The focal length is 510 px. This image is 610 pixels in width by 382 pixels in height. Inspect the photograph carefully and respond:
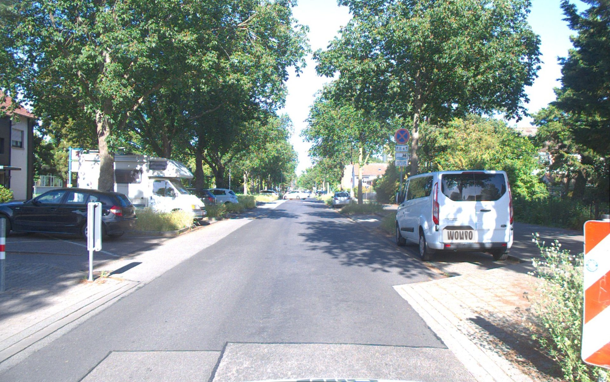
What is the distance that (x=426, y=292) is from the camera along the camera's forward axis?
321 inches

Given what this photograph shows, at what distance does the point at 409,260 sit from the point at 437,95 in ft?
32.1

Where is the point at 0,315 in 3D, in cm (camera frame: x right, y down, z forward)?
(-379, 149, 628)

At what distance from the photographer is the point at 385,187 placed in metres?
58.2

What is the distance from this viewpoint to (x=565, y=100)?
15.4 meters

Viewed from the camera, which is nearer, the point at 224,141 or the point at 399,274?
the point at 399,274

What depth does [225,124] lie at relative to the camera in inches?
1216

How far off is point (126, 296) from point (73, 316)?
1.46 metres

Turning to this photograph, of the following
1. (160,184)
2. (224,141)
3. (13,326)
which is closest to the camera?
(13,326)

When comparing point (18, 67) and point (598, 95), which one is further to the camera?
point (18, 67)

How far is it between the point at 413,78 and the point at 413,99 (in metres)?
1.76

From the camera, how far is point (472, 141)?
3536 cm

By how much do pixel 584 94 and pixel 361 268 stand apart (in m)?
10.1

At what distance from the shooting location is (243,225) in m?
23.3

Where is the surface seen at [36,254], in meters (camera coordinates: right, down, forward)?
(-6.62, 1.53, 12.41)

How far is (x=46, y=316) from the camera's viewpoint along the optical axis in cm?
630

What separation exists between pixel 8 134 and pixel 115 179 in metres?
19.7

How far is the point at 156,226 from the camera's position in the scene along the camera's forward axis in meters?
17.6

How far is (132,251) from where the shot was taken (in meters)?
13.4

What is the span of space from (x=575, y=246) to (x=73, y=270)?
1214cm

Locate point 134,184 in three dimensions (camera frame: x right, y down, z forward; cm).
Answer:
(-746, -13, 2178)

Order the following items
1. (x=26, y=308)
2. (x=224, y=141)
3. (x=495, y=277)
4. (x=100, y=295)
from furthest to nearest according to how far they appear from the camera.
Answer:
(x=224, y=141) → (x=495, y=277) → (x=100, y=295) → (x=26, y=308)

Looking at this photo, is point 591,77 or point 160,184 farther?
point 160,184
